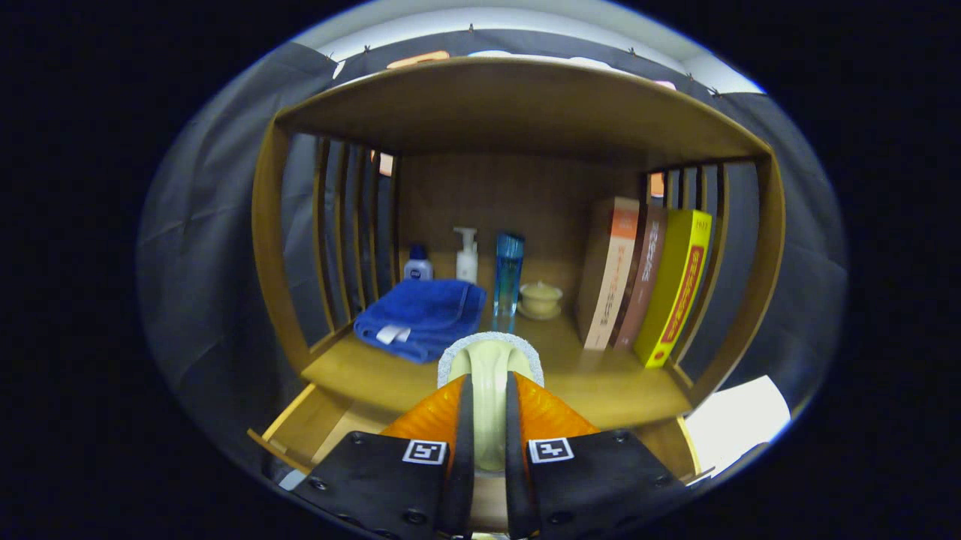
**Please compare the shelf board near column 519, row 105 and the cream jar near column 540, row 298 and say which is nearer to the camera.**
The shelf board is closer.

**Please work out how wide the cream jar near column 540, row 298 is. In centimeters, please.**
Probably around 8.5 cm.

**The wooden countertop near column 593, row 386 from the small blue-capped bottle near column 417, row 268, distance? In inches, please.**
16.6 in

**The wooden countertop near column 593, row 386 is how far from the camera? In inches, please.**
It's about 11.3 in away.

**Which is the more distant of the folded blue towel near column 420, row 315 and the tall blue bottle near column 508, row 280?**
That would be the tall blue bottle.

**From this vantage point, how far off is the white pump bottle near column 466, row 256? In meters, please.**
0.501 m from the camera.

